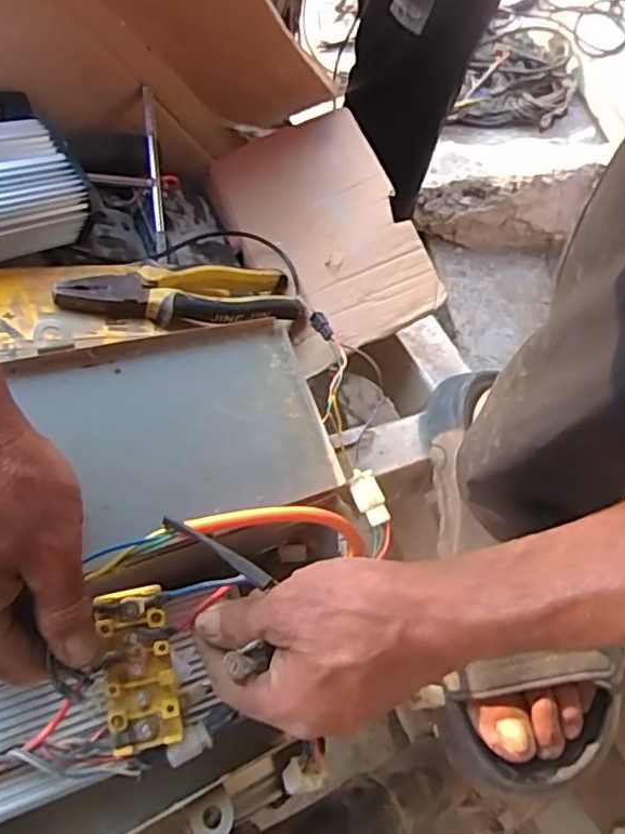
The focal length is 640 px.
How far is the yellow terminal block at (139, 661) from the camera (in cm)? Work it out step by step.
Edge pixels: (128, 590), (150, 750)
Physical span across the line of sight: about 8.5 cm
Span in pixels = sqrt((150 - 128)^2 + (750 - 590)^2) = 162 px
Distance from the camera = focal length * physical span / span in pixels = 640 * 8.5 / 162 = 33.6 cm
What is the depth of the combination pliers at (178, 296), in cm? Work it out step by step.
Edge pixels: (52, 299), (301, 300)
Physical span across the line of sight: about 18.7 cm
Span in pixels = sqrt((301 - 52)^2 + (300 - 299)^2) = 249 px
Distance from the camera = focal length * physical span / span in pixels = 640 * 18.7 / 249 = 48.1 cm
